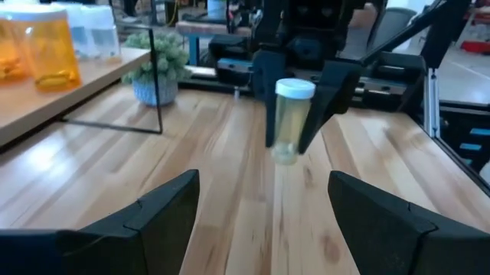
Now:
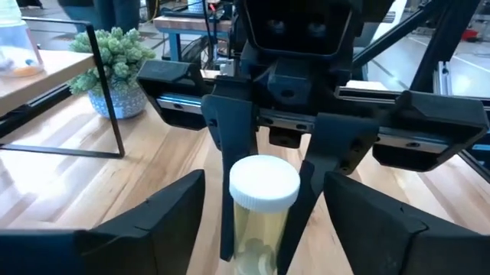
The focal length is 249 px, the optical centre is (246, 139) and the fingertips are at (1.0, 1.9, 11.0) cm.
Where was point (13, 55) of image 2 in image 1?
[105, 48]
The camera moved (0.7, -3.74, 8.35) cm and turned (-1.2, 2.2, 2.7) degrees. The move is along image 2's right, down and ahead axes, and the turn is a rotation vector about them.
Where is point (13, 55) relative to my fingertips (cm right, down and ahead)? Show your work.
Same point in image 1: (105, 48)
Lens distortion: small
With the camera's turn undone = (105, 48) rotated by (1.2, -2.2, -2.7) degrees = (86, 47)
Disparity in x = 86 - 13 = 73 px
Pixels from centre = 86 - 246 = -160 px
Depth = (focal length · move right - pixels from centre · move ahead) / disparity = (249 · 0.7 - (-160) · 8.35) / 73 = (174.3 - (-1336)) / 73 = 1510.3 / 73 = 20.7 cm
Right of the camera ≈ -19.7 cm
Down from the camera ≈ -7.1 cm
From the fingertips = (right, down, depth) - fingertips = (-19.7, -7.1, 20.7) - (1.0, 1.9, 11.0) = (-20.7, -9.0, 9.7) cm
Is that point where the fingertips would close? no
